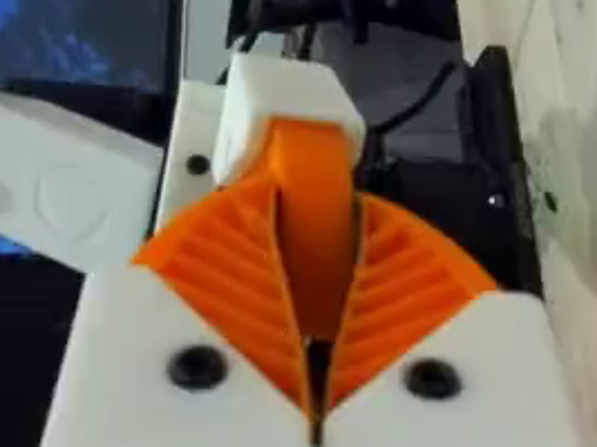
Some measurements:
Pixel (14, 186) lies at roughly thirty-two centimetres from the camera.
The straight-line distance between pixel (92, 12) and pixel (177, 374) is two hundred sixty-six centimetres.
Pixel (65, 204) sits thirty-two centimetres from the camera.
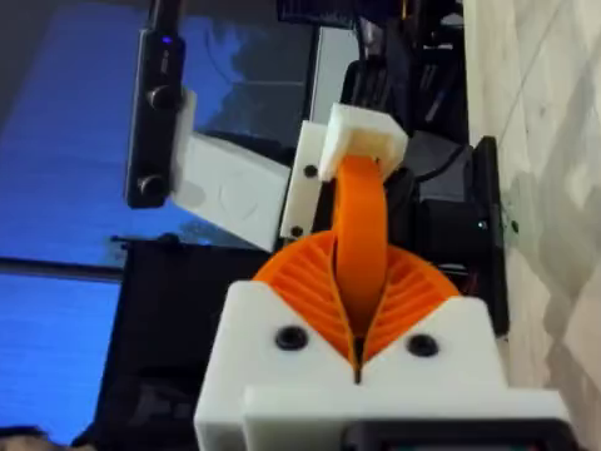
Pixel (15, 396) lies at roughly two hundred twenty-five centimetres from the camera.
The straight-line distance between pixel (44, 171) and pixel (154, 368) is one hundred forty-nine centimetres.
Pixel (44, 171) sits two hundred fifty-eight centimetres from the camera.
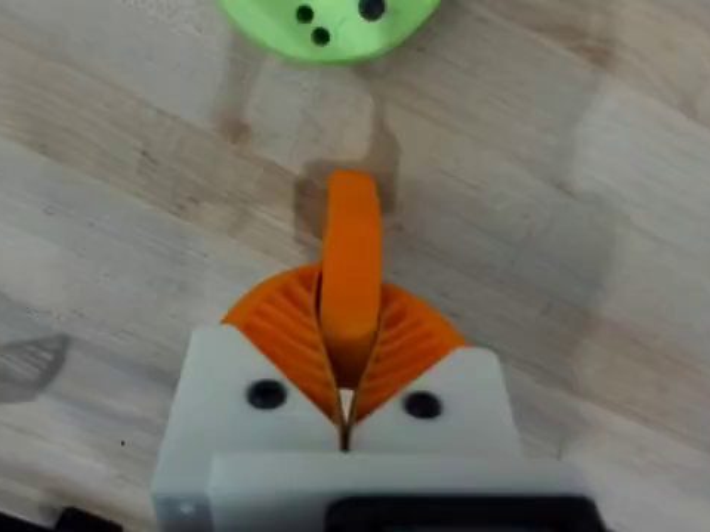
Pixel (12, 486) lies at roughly thirty-seven centimetres from the camera.
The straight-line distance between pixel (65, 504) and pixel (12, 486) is four centimetres.
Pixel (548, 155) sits twenty-two centimetres from the camera.
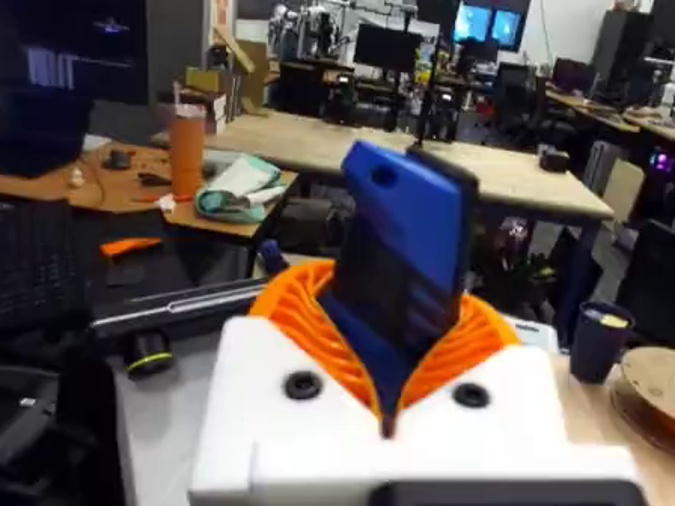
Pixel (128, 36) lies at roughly one hundred seventy-eight centimetres from the camera.
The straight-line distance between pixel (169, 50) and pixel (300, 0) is two hundred seventy-five centimetres.
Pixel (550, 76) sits five hundred sixty-four centimetres from the camera.
